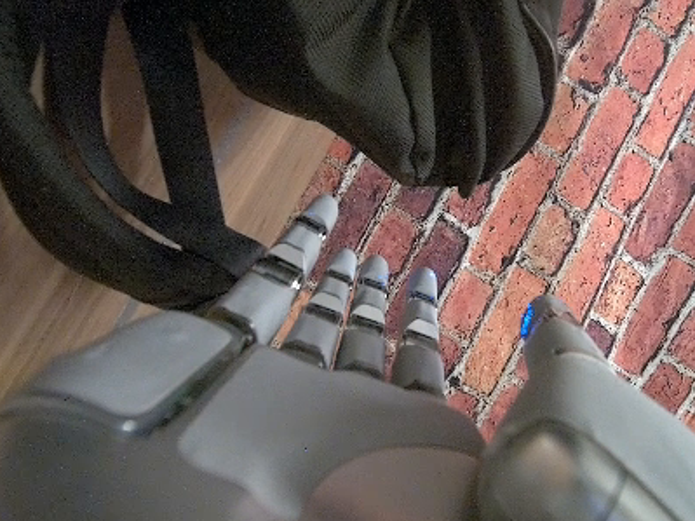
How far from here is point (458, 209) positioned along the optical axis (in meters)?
0.574

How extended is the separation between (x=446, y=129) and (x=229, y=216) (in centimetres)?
26.5

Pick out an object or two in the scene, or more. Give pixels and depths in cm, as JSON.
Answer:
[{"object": "backpack", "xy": [356, 60], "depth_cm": 14.3}]

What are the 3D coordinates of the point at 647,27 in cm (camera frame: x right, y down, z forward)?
(46.0, -33.1, 55.4)

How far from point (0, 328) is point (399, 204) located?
0.452 metres

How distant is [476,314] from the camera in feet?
1.857

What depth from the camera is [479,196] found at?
1.880 feet

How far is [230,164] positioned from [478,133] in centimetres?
23.1

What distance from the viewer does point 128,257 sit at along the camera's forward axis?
0.174 metres

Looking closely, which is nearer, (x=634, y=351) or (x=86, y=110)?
(x=86, y=110)

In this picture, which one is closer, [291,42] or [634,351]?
[291,42]

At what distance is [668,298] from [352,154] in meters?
0.528

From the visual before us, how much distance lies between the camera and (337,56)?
140 millimetres

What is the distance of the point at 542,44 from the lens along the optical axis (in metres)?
0.165

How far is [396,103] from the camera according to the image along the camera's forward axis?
0.527 ft

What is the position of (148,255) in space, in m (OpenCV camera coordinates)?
(-0.083, -0.001, 0.180)

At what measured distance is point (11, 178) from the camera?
6.15 inches

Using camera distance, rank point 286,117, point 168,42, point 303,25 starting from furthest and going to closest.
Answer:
point 286,117, point 168,42, point 303,25
